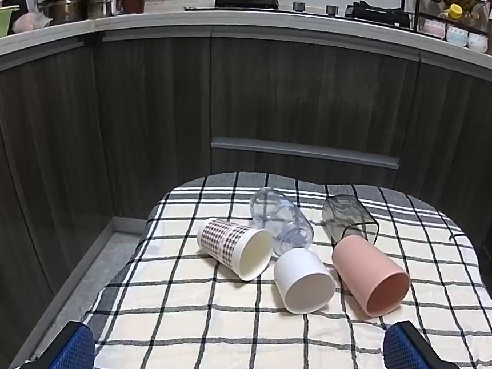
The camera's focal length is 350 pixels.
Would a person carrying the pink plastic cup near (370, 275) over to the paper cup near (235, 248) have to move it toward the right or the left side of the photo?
left
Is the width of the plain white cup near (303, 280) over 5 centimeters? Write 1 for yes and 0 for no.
1
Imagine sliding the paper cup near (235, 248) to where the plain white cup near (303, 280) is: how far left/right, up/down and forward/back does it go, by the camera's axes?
8.1 centimeters to the right, 3.5 centimeters down, 5.1 centimeters back
